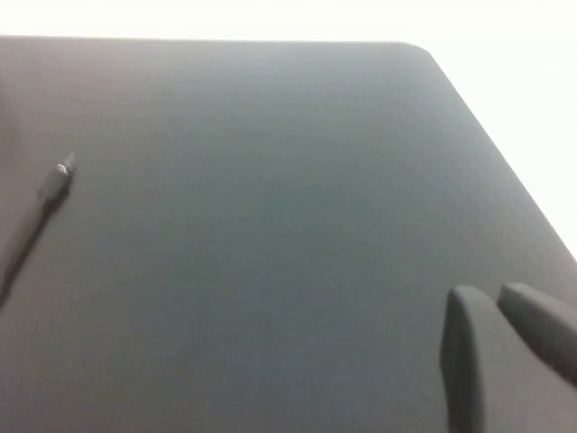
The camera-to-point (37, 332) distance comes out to 25.8 centimetres.
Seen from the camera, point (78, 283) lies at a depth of 28.3 centimetres.
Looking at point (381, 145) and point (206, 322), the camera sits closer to point (206, 322).
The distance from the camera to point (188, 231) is 32.3 centimetres.
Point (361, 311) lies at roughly 29.0 centimetres from the camera.
